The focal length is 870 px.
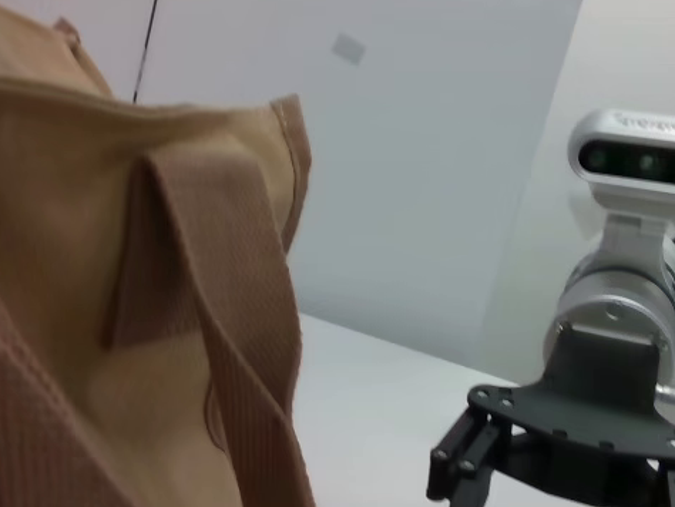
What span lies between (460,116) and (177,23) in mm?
321

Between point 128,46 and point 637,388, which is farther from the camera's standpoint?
point 128,46

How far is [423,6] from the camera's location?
2.993ft

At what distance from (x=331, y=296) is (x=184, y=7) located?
1.161 feet

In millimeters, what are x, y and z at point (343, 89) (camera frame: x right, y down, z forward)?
(7, -178, 938)

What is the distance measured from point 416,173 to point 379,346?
0.638 ft

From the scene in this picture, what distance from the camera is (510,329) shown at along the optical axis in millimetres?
1506

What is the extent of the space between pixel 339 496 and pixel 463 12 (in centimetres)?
55.3

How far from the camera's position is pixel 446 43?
3.010 ft

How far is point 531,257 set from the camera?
4.902 feet

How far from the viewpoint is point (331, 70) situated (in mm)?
935

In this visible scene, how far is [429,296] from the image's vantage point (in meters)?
0.97

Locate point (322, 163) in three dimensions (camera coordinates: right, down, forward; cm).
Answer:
(-1.7, -10.0, 95.6)

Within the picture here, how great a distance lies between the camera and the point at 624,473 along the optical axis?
1.112 ft

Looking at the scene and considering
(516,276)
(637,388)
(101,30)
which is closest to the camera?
(637,388)

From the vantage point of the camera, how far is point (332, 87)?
93.9cm

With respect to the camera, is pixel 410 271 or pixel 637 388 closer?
pixel 637 388
